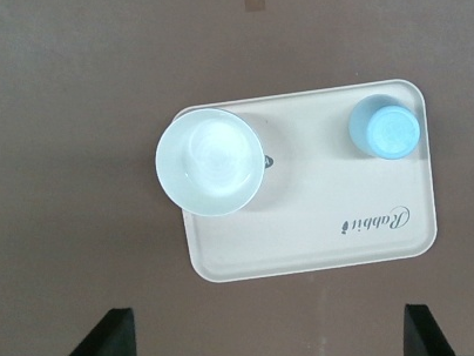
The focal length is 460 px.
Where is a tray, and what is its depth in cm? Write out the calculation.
Pixel: (332, 206)
Endpoints: (294, 92), (318, 269)
Size in the image = sqrt((318 - 294)**2 + (269 - 92)**2) = 179 px
Physical size ~ 22.1 cm
Depth = focal length * physical size / size in the image = 460 * 22.1 / 179 = 56.8 cm
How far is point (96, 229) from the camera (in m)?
0.564
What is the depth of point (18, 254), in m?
0.567
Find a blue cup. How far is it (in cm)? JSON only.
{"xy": [384, 129], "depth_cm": 45.8}
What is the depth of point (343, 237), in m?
0.564
